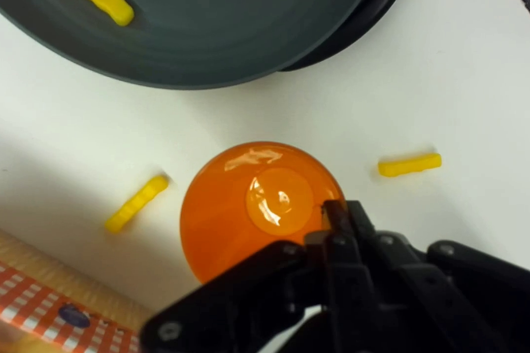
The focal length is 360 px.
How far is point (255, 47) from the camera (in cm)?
22.7
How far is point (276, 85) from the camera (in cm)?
27.0
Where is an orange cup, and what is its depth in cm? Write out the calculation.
Pixel: (258, 192)
Edges: (180, 230), (328, 171)
Size in the image = √((328 - 180)² + (230 - 171)²) = 159 px
Physical size ≈ 8.0 cm
Depth = focal length × physical size / size in the image = 360 × 8.0 / 159 = 18.1 cm
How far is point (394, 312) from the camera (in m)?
0.095
